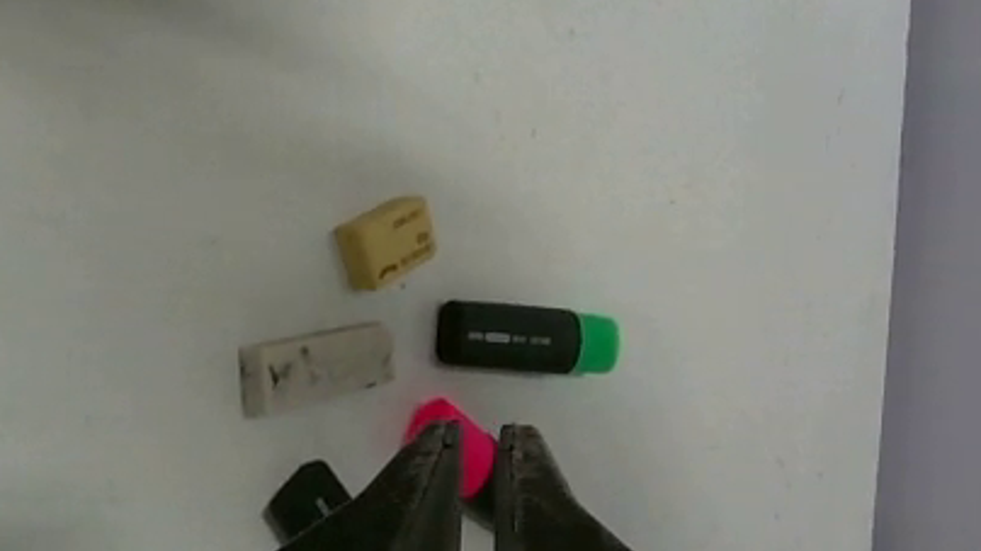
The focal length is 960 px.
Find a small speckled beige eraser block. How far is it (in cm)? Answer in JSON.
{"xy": [389, 241], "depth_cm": 31.2}
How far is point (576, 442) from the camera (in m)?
0.433
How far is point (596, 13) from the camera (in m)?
0.424
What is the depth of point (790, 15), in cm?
60.5
